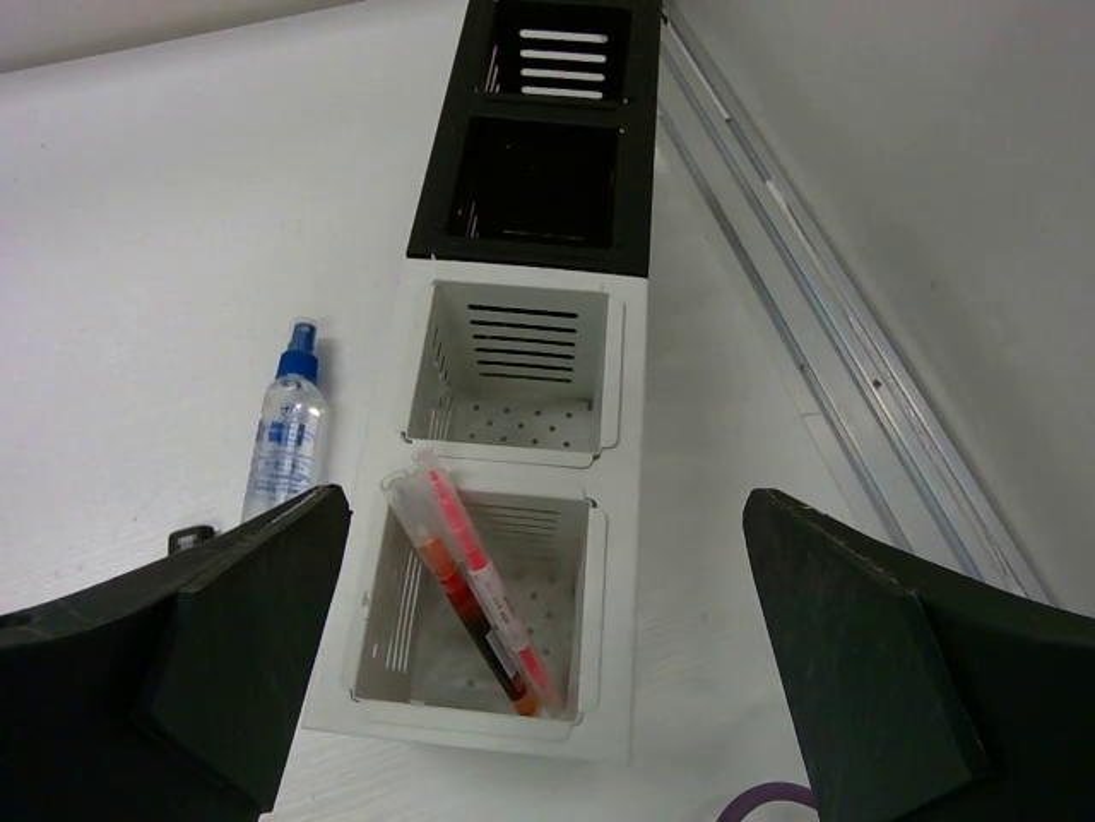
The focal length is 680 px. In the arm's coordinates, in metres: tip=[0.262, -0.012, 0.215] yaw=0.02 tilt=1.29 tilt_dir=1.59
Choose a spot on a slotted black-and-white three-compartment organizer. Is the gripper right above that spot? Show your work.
Slotted black-and-white three-compartment organizer: pixel (515, 355)
Spot straight below the gripper: (545, 623)
Offset right in the picture: about -0.016 m
Offset up in the picture: about 0.123 m
Picture right, in the arm's axes = (cos(yaw), sin(yaw)) = (cos(0.02), sin(0.02)) = (1.000, 0.020)
Picture up, in the arm's axes = (-sin(yaw), cos(yaw)) = (-0.020, 1.000)
Move = offset right * picture right + offset up * picture up = -0.016 * (1.000, 0.020) + 0.123 * (-0.020, 1.000) = (-0.018, 0.123) m
Goal = tip + move = (0.262, -0.012) + (-0.018, 0.123) = (0.244, 0.111) m
Distance to move = sqrt((-0.018)^2 + 0.123^2) = 0.124 m
Lined up (within 0.02 m)? 0.124 >= 0.02, so no
